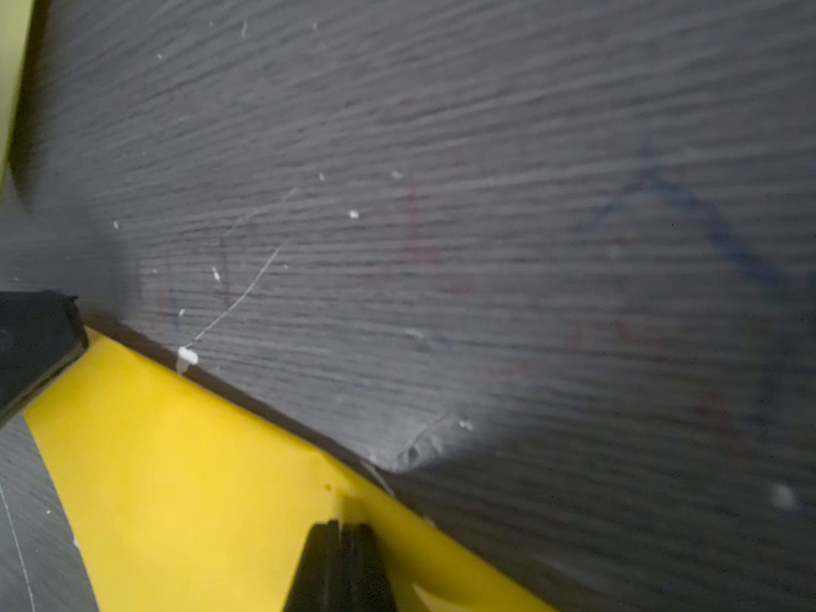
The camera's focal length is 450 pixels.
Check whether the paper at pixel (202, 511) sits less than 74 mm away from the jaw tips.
Yes.
